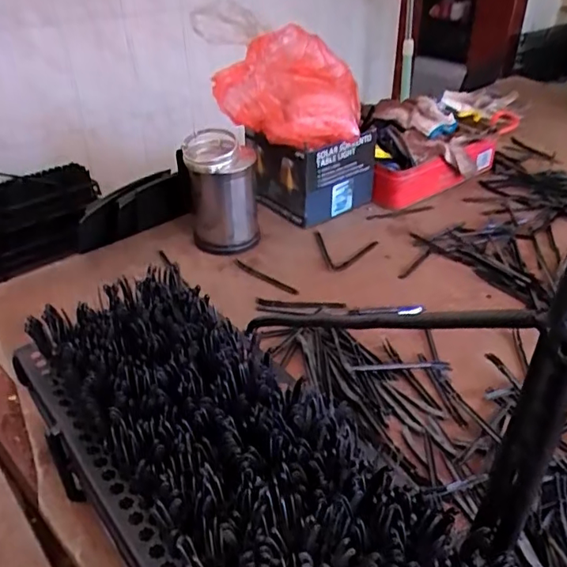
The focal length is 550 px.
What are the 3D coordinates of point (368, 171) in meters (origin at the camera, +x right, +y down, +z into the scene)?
(0.116, -0.153, 0.748)

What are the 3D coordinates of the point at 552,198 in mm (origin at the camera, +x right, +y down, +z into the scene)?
(373, -118, 755)

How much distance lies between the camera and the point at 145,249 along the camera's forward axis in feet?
2.199

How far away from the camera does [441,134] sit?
31.85 inches

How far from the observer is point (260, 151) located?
0.710 metres

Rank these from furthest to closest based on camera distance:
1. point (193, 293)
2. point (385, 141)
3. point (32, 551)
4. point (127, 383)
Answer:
point (32, 551) → point (385, 141) → point (193, 293) → point (127, 383)

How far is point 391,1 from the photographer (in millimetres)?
1961

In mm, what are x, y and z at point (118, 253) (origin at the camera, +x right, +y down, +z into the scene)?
(-200, -36, 666)

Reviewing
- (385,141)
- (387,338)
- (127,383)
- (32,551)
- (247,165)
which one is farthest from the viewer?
(32,551)

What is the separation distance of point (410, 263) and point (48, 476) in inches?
17.71

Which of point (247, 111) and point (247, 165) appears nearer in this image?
point (247, 165)

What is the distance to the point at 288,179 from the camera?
27.82 inches

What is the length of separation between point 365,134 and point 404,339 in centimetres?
30.1

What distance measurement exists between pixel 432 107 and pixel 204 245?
429 mm

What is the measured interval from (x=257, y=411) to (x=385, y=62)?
213.6 cm

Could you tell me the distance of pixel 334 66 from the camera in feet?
2.221

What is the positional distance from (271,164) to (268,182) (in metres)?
0.030

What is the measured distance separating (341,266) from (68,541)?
0.407 m

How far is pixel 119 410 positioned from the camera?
320 mm

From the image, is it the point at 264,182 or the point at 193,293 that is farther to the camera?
the point at 264,182

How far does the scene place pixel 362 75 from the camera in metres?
2.159

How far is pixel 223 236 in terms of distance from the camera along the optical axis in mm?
745

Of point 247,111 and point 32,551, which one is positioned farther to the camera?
point 32,551
